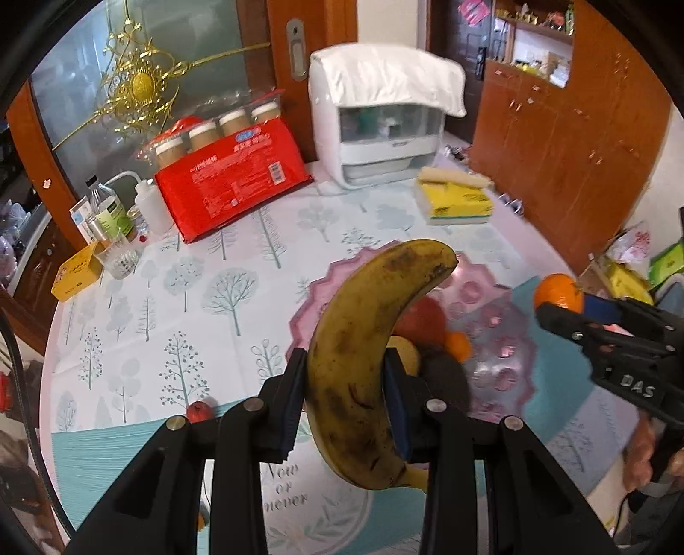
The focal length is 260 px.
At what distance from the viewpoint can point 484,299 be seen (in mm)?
301

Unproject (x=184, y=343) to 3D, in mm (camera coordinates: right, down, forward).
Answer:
(-229, 79, 330)

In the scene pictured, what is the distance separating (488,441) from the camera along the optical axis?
0.206ft

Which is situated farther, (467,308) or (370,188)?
(370,188)

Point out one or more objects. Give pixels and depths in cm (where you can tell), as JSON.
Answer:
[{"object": "red apple", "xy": [421, 318], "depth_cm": 27.1}, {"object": "yellow box", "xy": [77, 271]}, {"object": "spotted yellow banana", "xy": [368, 354], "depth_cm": 10.3}, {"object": "round placemat", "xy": [509, 341], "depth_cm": 26.3}]

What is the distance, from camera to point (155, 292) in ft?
1.273

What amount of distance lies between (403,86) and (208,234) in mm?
455

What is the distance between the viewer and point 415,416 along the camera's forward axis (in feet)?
0.241

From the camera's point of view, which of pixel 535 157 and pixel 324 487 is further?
pixel 535 157

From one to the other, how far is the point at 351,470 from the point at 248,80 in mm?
691

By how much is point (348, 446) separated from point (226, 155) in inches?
18.79

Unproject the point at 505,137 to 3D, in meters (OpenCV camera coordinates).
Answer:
(1.237, -1.146, 1.440)

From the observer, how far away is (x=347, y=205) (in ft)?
1.604

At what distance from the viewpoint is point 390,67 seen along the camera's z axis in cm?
32.3

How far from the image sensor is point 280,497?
0.713 feet

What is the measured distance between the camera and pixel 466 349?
0.886ft

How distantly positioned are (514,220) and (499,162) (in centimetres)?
168.2

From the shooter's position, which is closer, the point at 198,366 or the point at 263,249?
the point at 198,366
